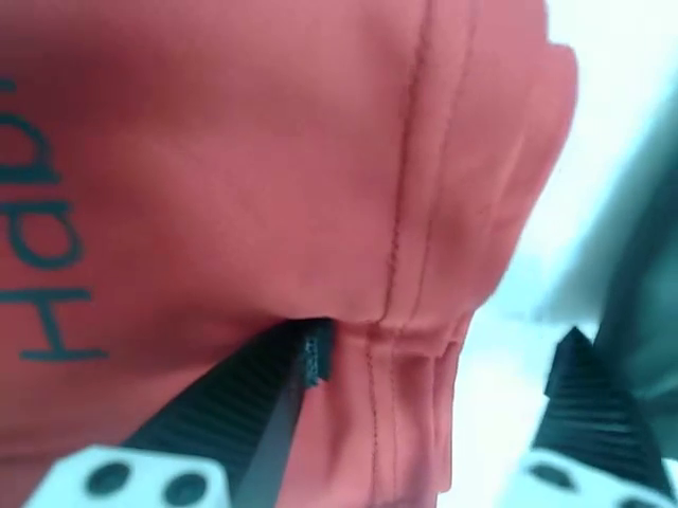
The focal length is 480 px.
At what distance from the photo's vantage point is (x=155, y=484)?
0.231ft

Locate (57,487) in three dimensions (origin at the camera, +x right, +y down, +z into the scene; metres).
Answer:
(-0.042, 0.034, 0.069)

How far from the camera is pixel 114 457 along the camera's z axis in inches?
2.91

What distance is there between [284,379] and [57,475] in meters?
0.044

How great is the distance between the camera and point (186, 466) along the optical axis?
0.242ft

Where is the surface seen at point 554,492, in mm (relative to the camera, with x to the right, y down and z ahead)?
(31, 36, 72)

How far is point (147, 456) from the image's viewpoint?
7.5 cm

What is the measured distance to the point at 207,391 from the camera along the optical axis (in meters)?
0.096

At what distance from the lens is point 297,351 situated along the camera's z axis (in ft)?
0.372

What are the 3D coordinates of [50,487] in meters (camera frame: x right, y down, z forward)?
(-0.043, 0.034, 0.069)

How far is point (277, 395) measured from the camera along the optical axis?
3.85 inches

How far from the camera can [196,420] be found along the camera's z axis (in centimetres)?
8.9

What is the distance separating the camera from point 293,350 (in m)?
0.112
